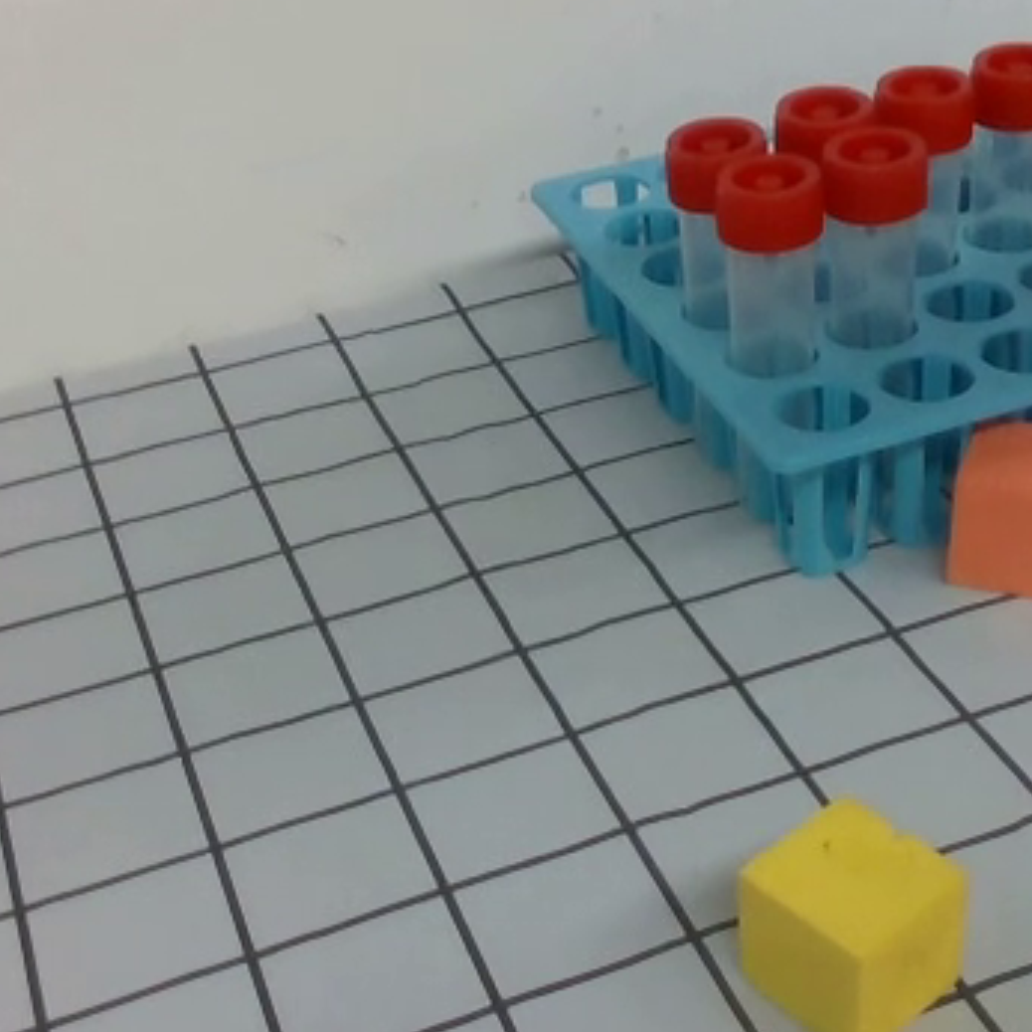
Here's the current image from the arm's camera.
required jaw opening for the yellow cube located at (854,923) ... 51 millimeters
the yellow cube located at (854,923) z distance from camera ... 374 millimeters
